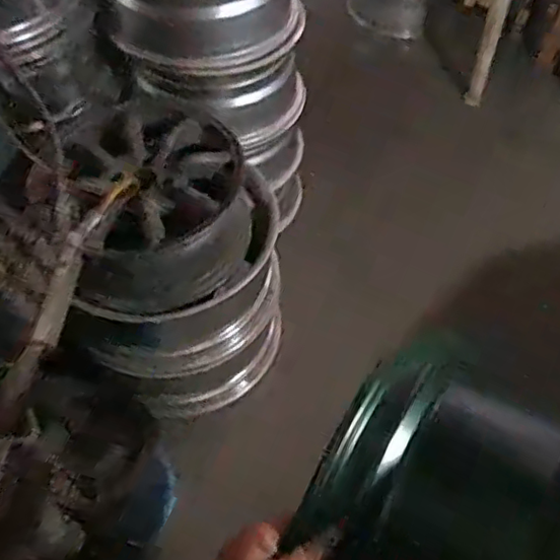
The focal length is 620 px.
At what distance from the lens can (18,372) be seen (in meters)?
0.697

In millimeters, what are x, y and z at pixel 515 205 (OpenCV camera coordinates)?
(1016, -324, 2553)

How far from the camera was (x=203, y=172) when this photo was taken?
129.4 centimetres

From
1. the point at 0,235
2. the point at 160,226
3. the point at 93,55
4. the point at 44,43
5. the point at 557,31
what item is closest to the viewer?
the point at 0,235

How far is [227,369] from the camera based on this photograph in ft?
5.554

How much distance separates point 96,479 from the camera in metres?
1.241

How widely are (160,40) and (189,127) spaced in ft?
0.926

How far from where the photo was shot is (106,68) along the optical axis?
166.3cm

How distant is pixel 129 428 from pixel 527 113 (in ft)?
6.926

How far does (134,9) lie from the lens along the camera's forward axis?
141.5 centimetres

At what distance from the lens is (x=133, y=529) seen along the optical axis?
1372 mm

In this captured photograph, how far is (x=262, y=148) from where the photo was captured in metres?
1.649

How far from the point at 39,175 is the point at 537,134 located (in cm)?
228.9

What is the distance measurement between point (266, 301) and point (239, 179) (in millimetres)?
387

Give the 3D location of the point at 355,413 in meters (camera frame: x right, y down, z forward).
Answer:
(0.066, 0.110, 0.525)

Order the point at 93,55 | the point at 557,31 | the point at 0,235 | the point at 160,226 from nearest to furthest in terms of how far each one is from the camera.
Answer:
the point at 0,235 < the point at 160,226 < the point at 93,55 < the point at 557,31

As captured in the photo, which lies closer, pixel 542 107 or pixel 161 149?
pixel 161 149

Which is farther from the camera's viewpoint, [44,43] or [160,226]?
[44,43]

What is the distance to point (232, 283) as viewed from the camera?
1.342 meters

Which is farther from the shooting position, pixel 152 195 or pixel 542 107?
pixel 542 107

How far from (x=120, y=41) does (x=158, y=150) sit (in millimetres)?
363

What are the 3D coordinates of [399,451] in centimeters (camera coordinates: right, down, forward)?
(10.2, 14.3, 52.4)

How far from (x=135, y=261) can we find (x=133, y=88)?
0.549 metres
